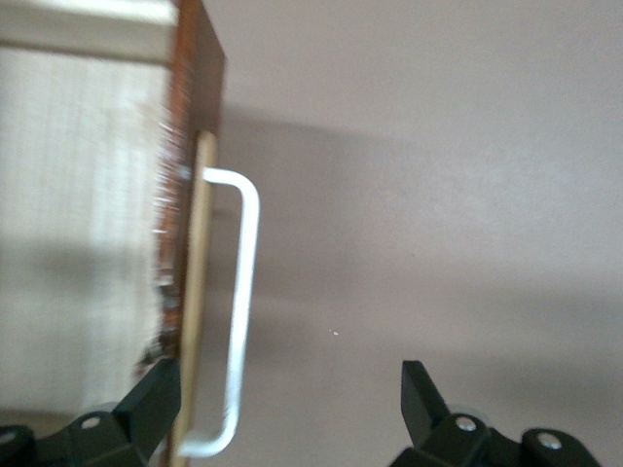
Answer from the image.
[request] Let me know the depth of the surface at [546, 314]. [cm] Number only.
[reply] 37.3
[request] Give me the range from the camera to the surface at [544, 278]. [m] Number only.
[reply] 0.372
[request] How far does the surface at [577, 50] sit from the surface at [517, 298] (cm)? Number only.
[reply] 24.9
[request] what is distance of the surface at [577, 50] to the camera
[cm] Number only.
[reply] 36.4
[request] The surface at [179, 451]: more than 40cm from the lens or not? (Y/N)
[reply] N
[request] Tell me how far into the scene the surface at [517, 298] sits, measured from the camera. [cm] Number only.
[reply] 37.3
